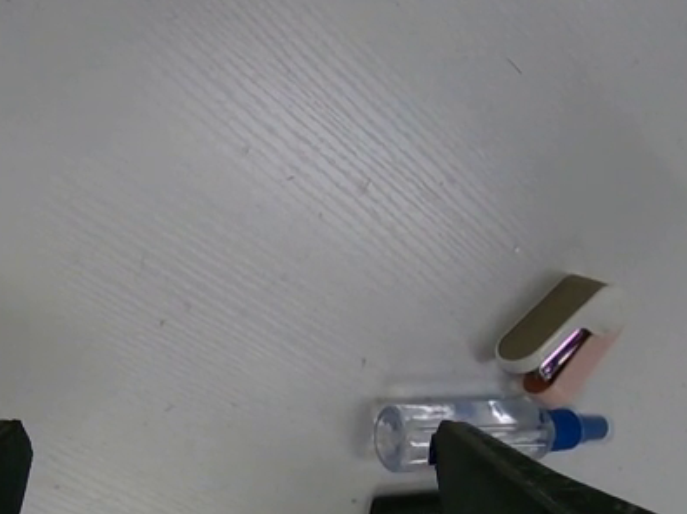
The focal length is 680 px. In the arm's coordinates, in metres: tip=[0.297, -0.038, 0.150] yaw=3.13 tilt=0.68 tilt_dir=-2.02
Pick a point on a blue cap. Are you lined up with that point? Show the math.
Blue cap: pixel (574, 429)
Spot straight below the gripper: (132, 309)
Offset right in the image ≈ 0.216 m
Offset up in the image ≈ -0.075 m
Image right, in the arm's axes = (cos(yaw), sin(yaw)) = (cos(3.13), sin(3.13)) = (-1.000, 0.012)
Image up, in the arm's axes = (-sin(yaw), cos(yaw)) = (-0.012, -1.000)
Move = offset right × image right + offset up × image up = 0.216 × (-1.000, 0.012) + (-0.075) × (-0.012, -1.000) = (-0.215, 0.078) m
Goal = tip + move = (0.297, -0.038) + (-0.215, 0.078) = (0.082, 0.040) m
Distance to move = √((-0.215)² + 0.078²) = 0.229 m
Lined up (within 0.02 m)? 0.229 ≥ 0.02, so no
